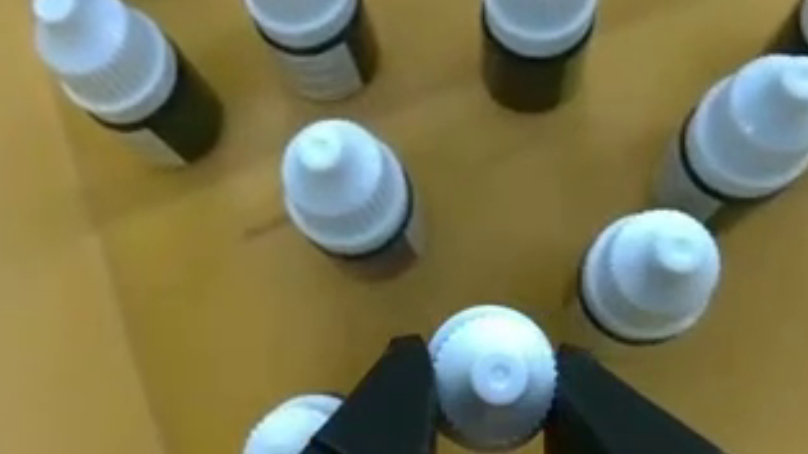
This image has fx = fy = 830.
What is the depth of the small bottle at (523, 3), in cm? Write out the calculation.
True size ≈ 1.7 cm
Edges: (483, 3), (596, 3)
Size in the image = 596 − 483 = 113 px
Distance from the camera = focal length × true size / size in the image = 830 × 1.7 / 113 = 12.5 cm
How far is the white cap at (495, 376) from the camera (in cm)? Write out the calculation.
True size ≈ 1.7 cm
Edges: (484, 307), (507, 446)
Size in the image = √((507 − 484)² + (446 − 307)²) = 141 px
Distance from the camera = focal length × true size / size in the image = 830 × 1.7 / 141 = 10.0 cm
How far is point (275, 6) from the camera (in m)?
0.125
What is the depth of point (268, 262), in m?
0.154
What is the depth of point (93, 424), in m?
0.149
